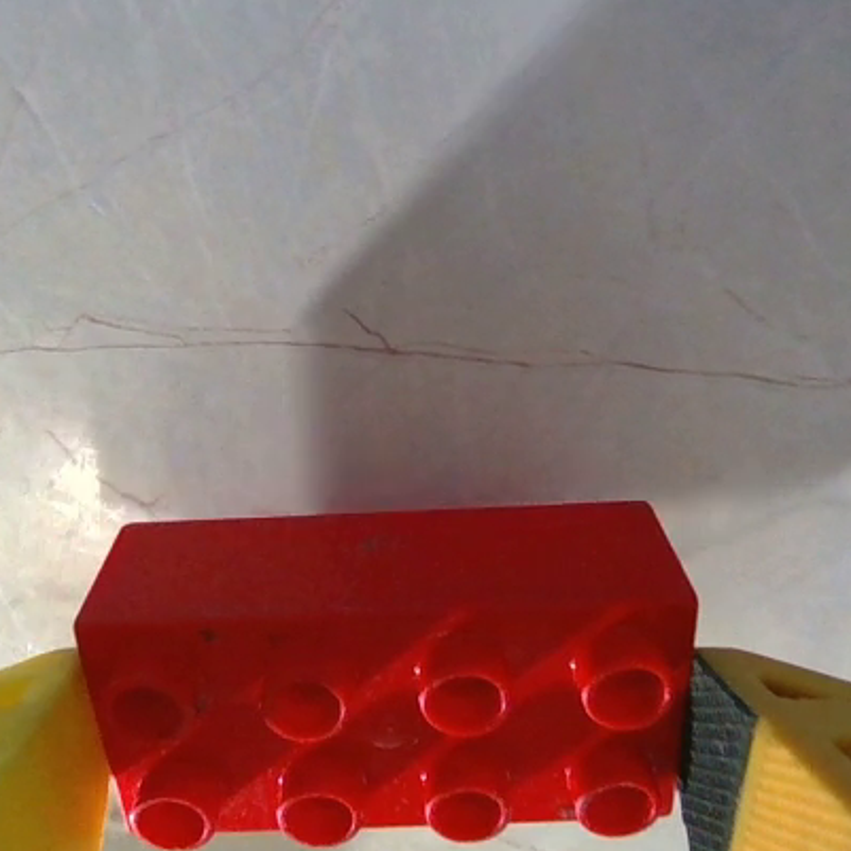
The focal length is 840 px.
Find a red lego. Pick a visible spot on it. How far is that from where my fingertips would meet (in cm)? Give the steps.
Where the fingertips would meet: pixel (396, 699), depth ≈ 9.3 cm
Red lego: pixel (461, 673), depth ≈ 8.3 cm
Ahead = object depth − fingertip depth = 8.3 − 9.3 = -1.0 cm
Right of the fingertips ≈ 0.6 cm
Down from the fingertips ≈ -0.6 cm
Distance = √(ahead² + right² + down²) = √((-1.0)² + 0.6² + (-0.6)²) = 1.3 cm
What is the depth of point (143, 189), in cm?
9.6
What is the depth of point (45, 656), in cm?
8.6
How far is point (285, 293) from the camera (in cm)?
10.1
